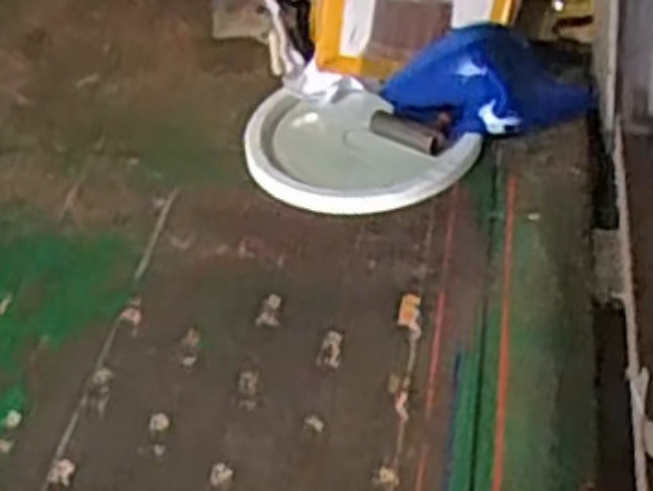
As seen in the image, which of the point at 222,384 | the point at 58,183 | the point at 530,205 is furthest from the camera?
the point at 58,183

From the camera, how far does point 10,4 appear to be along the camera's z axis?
118.5 centimetres

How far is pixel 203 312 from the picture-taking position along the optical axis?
0.796 m

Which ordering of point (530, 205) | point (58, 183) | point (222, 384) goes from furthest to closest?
point (58, 183)
point (530, 205)
point (222, 384)

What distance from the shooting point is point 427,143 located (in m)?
0.895

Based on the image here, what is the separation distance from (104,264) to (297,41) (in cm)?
31.7

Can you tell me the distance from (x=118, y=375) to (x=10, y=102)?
38.1 cm

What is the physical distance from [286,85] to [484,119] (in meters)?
0.194

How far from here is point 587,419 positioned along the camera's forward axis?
27.63 inches

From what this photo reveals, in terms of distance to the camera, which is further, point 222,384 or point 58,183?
point 58,183

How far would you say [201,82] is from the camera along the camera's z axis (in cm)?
103.1

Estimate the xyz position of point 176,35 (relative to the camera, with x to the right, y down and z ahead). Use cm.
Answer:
(-14.7, -20.8, 110.6)

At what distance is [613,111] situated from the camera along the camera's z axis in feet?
3.041

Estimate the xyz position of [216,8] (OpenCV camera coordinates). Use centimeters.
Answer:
(-11.0, -24.2, 113.0)

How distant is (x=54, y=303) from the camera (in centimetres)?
83.6

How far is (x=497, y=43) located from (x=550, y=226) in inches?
7.25

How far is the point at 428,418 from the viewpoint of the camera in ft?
2.278

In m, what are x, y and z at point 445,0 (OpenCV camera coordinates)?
(0.100, -0.205, 0.903)

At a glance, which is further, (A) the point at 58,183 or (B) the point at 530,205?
(A) the point at 58,183

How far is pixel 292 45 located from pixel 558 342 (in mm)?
444

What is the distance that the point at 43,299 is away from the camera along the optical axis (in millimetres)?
839

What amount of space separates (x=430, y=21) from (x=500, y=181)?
15.7cm
